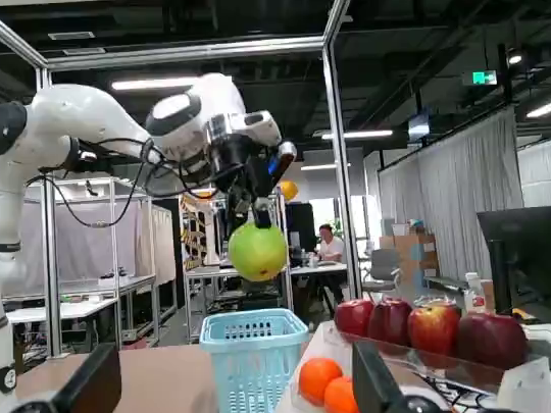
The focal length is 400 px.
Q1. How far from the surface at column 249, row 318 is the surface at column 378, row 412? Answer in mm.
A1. 997

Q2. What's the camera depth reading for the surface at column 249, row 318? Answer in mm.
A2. 1068

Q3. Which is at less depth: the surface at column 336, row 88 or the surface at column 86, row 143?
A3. surface at column 86, row 143

